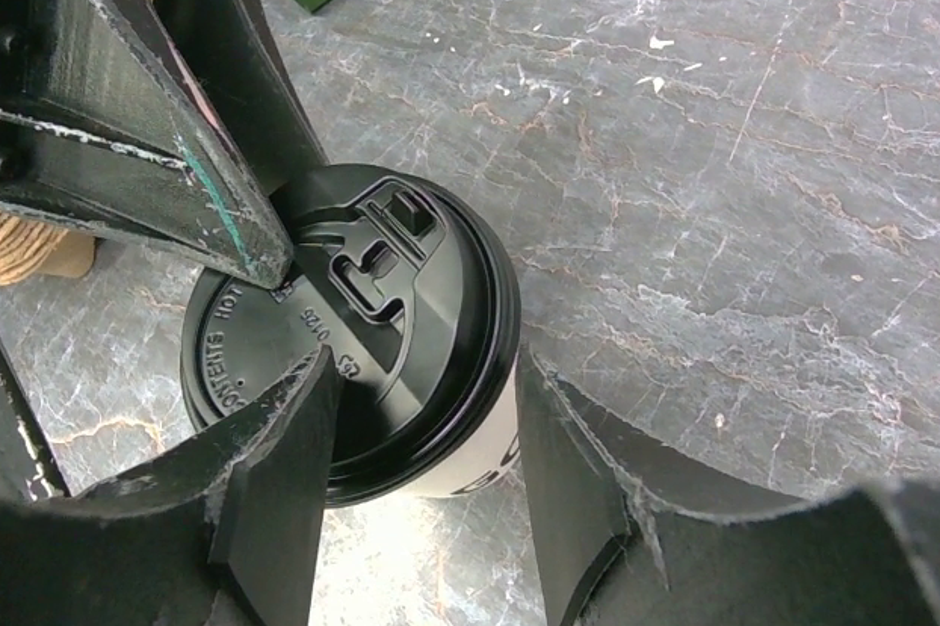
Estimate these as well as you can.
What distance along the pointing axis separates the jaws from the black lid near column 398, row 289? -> 0.018 meters from the fingertips.
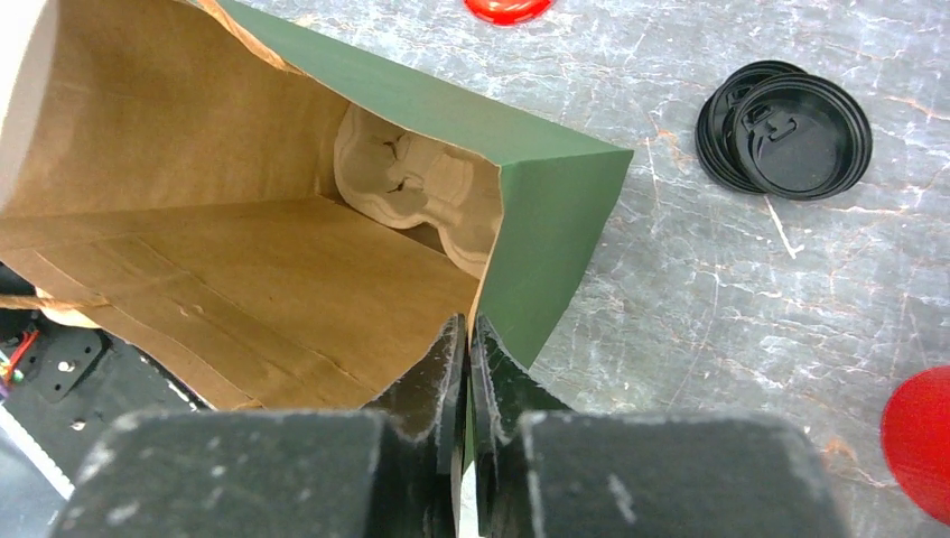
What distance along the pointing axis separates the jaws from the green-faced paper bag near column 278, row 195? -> 0.178 meters from the fingertips.
